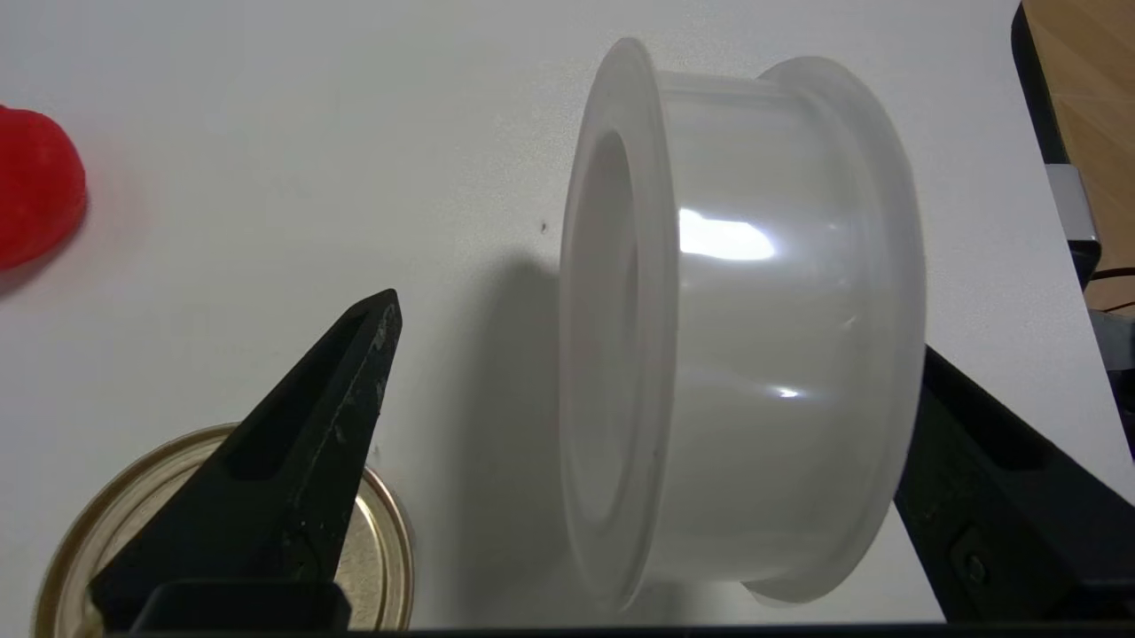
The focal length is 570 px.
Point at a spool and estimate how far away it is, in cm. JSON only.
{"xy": [741, 323], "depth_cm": 7.4}
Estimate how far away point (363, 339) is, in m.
0.103
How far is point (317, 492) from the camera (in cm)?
7.8
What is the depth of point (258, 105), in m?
0.181
